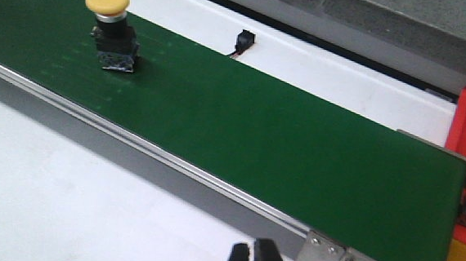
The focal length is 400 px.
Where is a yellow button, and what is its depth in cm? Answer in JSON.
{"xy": [104, 1], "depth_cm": 37.7}
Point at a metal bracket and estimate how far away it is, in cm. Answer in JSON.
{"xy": [320, 254], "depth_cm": 35.4}
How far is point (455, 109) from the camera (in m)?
0.51
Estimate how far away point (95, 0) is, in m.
0.38
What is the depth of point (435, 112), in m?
0.54
